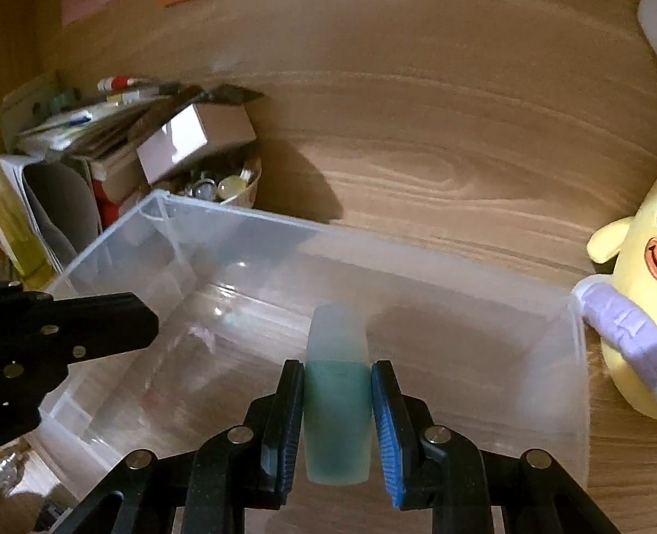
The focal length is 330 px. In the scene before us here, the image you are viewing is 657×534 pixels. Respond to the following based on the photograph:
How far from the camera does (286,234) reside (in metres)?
0.175

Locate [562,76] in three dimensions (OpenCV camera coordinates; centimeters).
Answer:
(15.6, -13.2, 15.8)

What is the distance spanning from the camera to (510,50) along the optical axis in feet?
0.538

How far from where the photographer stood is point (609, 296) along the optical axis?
13.8 cm

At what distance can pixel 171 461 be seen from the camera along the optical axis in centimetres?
6.9

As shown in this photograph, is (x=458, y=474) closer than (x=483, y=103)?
Yes

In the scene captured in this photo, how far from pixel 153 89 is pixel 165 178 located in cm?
9.2

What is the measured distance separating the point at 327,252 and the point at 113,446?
0.562ft

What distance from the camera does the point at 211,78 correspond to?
0.822ft

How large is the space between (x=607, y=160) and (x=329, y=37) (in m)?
0.224

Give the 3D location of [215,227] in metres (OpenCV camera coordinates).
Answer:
(-0.068, -0.025, 0.194)

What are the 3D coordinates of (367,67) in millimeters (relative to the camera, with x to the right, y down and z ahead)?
(27, -145, 210)

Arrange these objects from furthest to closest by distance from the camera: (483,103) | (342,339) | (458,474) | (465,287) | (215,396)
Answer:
(483,103), (215,396), (465,287), (342,339), (458,474)

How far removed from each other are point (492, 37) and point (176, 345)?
295mm

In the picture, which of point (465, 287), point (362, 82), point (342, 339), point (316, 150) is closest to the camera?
point (342, 339)

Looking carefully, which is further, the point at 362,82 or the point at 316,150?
the point at 316,150

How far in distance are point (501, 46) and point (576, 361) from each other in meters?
0.195

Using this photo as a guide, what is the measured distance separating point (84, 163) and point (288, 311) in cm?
20.8

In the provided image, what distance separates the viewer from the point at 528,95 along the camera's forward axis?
17.9 cm

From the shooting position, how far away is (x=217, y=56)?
235 millimetres

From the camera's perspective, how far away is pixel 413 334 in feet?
0.617

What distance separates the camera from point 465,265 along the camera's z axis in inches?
5.68

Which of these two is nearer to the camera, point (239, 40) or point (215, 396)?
point (215, 396)
